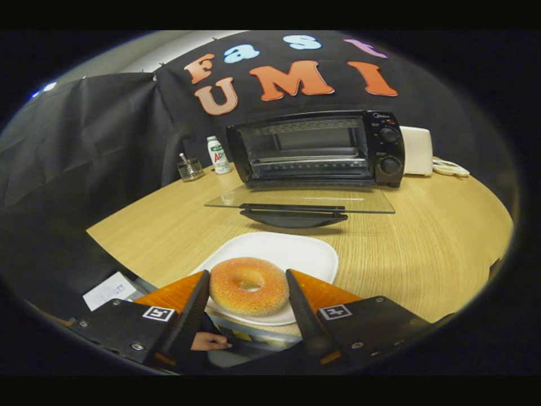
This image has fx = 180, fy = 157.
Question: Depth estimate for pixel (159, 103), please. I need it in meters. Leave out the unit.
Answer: 0.924

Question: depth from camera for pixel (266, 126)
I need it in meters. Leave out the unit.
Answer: 0.355

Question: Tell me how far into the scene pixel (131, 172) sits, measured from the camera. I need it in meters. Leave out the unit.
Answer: 0.875

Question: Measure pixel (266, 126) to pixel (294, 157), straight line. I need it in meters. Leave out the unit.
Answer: 0.105

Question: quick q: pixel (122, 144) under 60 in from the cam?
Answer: Yes.

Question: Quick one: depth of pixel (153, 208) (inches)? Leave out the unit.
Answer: 19.0

